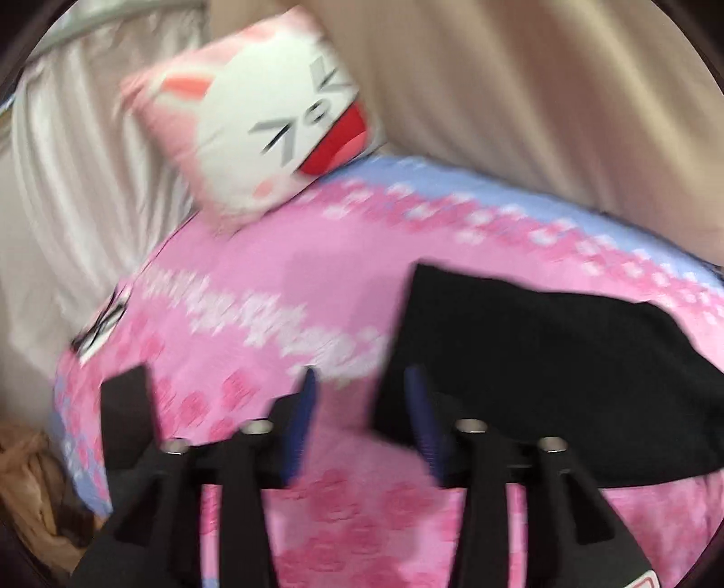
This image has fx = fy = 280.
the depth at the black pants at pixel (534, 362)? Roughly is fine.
around 20 centimeters
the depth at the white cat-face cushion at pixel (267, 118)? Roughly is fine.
around 31 centimeters
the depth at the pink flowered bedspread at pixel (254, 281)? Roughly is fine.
around 31 centimeters
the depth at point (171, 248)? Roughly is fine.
around 38 centimeters
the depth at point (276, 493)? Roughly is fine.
around 16 centimeters
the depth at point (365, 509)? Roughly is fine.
around 15 centimeters
